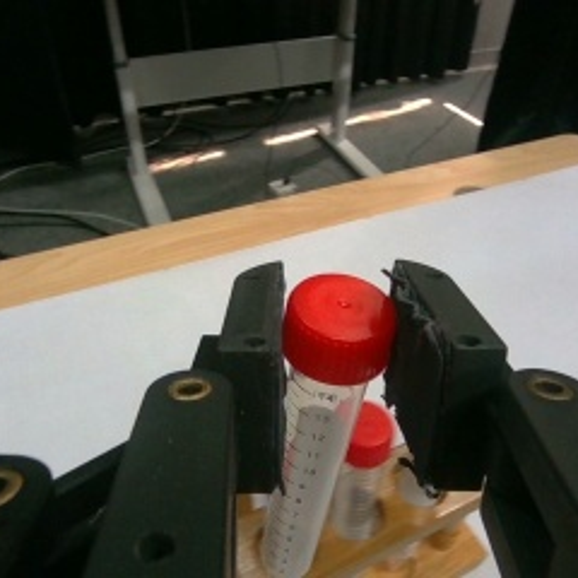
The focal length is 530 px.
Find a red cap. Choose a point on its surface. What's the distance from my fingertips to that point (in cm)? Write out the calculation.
Where the fingertips would meet: pixel (333, 325), depth ≈ 11.4 cm
Red cap: pixel (340, 311), depth ≈ 8.4 cm
Forward = object depth − fingertip depth = 8.4 − 11.4 = -3.0 cm
Right of the fingertips ≈ -0.1 cm
Down from the fingertips ≈ -0.4 cm
Distance = √(forward² + right² + down²) = √((-3.0)² + (-0.1)² + (-0.4)²) = 3.0 cm
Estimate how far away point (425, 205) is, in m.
0.53
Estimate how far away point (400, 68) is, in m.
2.46
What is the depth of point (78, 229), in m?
1.59
